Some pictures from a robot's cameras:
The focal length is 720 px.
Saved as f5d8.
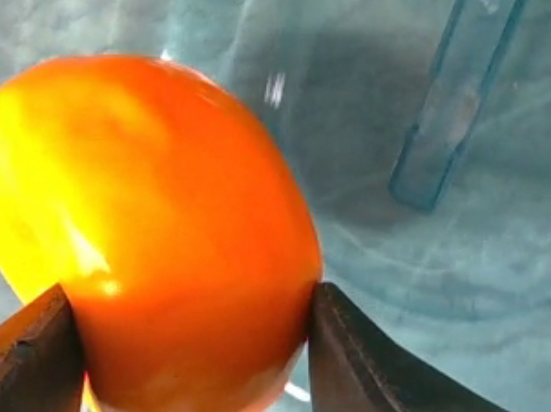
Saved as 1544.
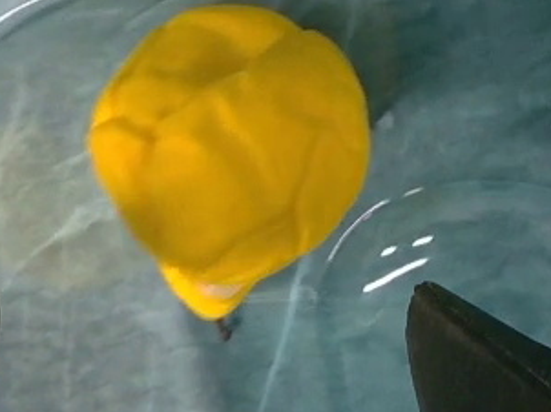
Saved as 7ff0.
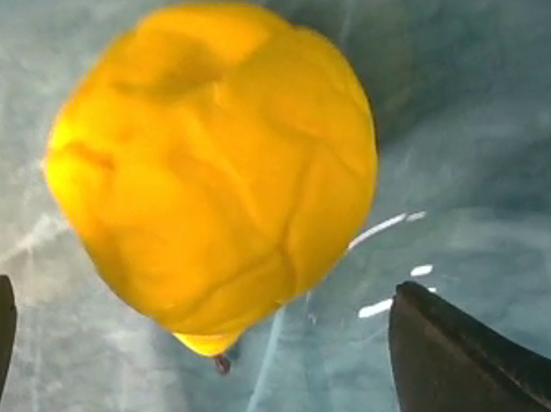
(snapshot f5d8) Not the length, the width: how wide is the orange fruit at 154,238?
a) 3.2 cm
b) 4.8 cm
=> b
